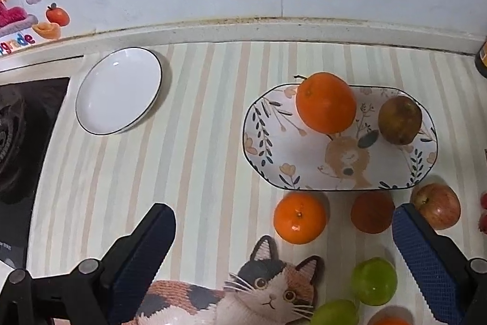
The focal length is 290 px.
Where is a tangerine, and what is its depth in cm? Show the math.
Position in the image: (325, 100)
Endpoints: (303, 81), (349, 126)
Size in the image = √((349 - 303)² + (126 - 81)²) = 64 px
Actual size ≈ 8.1 cm
Distance from the camera = focal length × actual size / size in the image = 290 × 8.1 / 64 = 36.7 cm
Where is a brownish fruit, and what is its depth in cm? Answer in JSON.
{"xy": [401, 117], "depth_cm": 34.8}
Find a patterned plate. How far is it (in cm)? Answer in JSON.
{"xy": [294, 157], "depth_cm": 38.5}
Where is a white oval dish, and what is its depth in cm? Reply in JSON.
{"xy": [119, 89], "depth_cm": 44.2}
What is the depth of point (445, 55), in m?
0.47
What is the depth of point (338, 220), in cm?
35.2
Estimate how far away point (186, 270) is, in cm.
32.2
